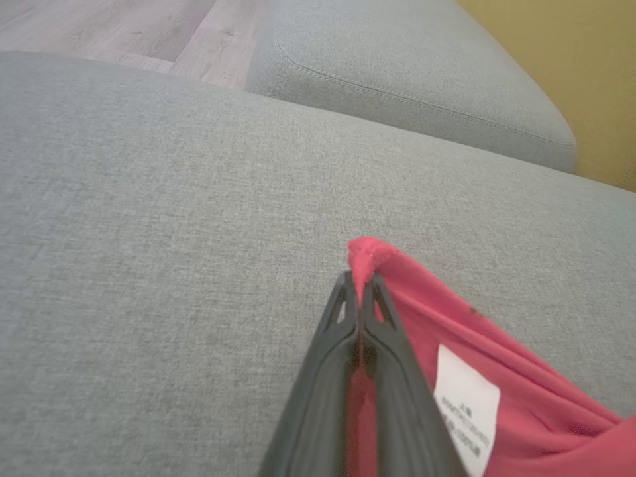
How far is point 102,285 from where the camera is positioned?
0.440 ft

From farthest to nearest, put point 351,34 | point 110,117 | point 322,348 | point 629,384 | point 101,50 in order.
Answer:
point 101,50, point 351,34, point 110,117, point 629,384, point 322,348

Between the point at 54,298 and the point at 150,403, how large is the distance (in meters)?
0.056

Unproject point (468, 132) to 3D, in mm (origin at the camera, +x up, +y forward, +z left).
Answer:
(159, 464, -223)

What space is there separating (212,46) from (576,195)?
1224 millimetres

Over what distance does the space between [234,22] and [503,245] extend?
1.499m

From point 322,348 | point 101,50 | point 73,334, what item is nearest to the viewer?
point 322,348

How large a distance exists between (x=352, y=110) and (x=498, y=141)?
0.235 m

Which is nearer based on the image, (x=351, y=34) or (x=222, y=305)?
(x=222, y=305)

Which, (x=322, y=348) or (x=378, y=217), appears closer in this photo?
(x=322, y=348)

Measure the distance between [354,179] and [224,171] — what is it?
0.079 metres

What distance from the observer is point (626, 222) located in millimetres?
262

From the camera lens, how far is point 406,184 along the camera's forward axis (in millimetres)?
221

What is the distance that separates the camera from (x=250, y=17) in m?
1.409

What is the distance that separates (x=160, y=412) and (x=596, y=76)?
811mm

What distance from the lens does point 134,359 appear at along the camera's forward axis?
11.8cm

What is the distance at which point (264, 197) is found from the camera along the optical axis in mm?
183

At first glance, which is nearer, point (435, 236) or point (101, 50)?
point (435, 236)

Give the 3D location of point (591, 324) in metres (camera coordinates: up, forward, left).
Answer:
(-0.050, 0.164, -0.157)

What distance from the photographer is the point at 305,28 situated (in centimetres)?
47.4

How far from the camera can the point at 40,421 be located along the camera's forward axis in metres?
0.102

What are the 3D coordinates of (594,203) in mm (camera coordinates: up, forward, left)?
(34, 276, -263)

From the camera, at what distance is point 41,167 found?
0.172m
